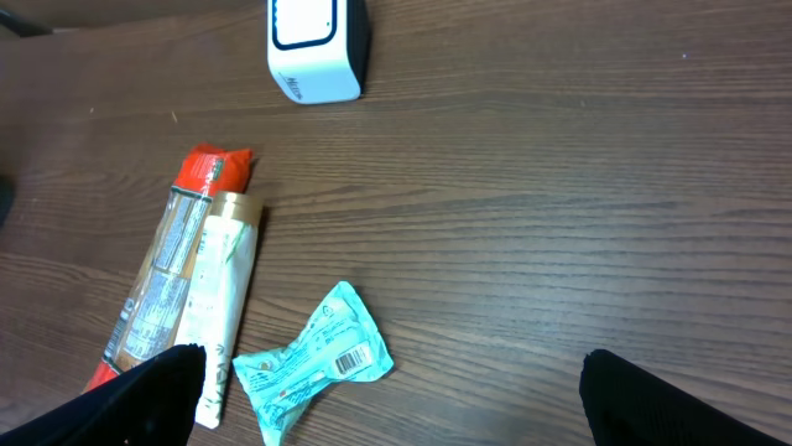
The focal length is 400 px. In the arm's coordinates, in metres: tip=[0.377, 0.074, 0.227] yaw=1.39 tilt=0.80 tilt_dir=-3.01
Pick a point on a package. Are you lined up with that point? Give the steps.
Package: pixel (337, 353)
Spot straight below the gripper: (486, 359)
Error right in the picture: about -0.113 m
Error up in the picture: about 0.004 m
Picture right, in the arm's axes = (cos(yaw), sin(yaw)) = (cos(1.39), sin(1.39)) = (0.180, 0.984)
Picture up, in the arm's axes = (-sin(yaw), cos(yaw)) = (-0.984, 0.180)
Move = error right * picture right + error up * picture up = -0.113 * (0.180, 0.984) + 0.004 * (-0.984, 0.180) = (-0.024, -0.110) m
Target = tip + move = (0.377, 0.074) + (-0.024, -0.110) = (0.353, -0.036) m
Distance to move = sqrt((-0.024)^2 + (-0.110)^2) = 0.113 m
Lined up (within 0.02 m)? 0.113 >= 0.02, so no
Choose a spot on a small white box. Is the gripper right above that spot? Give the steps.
Small white box: pixel (317, 32)
Spot straight below the gripper: (486, 359)
Error right in the picture: about -0.132 m
Error up in the picture: about 0.294 m
Picture right, in the arm's axes = (cos(yaw), sin(yaw)) = (cos(1.39), sin(1.39)) = (0.180, 0.984)
Picture up, in the arm's axes = (-sin(yaw), cos(yaw)) = (-0.984, 0.180)
Move = error right * picture right + error up * picture up = -0.132 * (0.180, 0.984) + 0.294 * (-0.984, 0.180) = (-0.313, -0.077) m
Target = tip + move = (0.377, 0.074) + (-0.313, -0.077) = (0.064, -0.003) m
Distance to move = sqrt((-0.313)^2 + (-0.077)^2) = 0.322 m
Lined up (within 0.02 m)? 0.322 >= 0.02, so no
